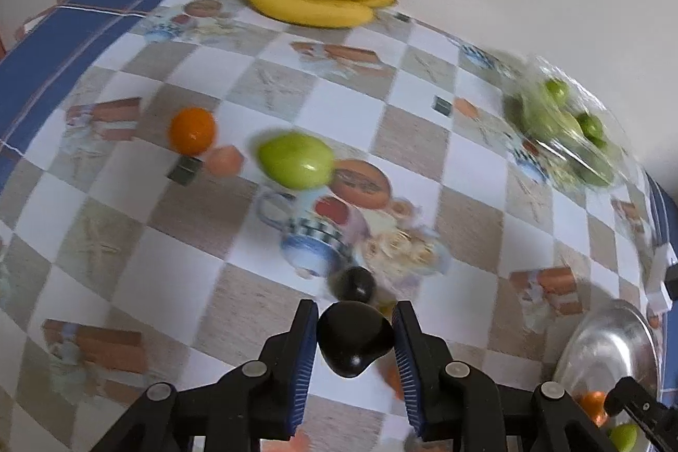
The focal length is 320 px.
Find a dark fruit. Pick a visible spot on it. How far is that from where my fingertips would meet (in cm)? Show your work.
Where the fingertips would meet: pixel (350, 307), depth: about 13.1 cm
Dark fruit: pixel (352, 334), depth: about 11.1 cm
Forward = object depth - fingertip depth = 11.1 - 13.1 = -2.0 cm
Right of the fingertips: about 0.1 cm
Down from the fingertips: about 0.5 cm
Total distance = sqrt(forward^2 + right^2 + down^2) = sqrt((-2.0)^2 + 0.1^2 + 0.5^2) = 2.1 cm
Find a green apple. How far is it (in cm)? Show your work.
Pixel: (294, 160)
Edge pixels: (259, 160), (334, 160)
Size in pixels = 334 - 259 = 75 px
True size: about 5.2 cm
Distance = focal length * true size / size in pixels = 320 * 5.2 / 75 = 22.2 cm
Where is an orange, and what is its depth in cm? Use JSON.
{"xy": [193, 124], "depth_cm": 20.2}
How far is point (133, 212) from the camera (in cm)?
19.6
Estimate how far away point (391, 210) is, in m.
0.246
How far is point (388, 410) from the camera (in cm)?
18.8
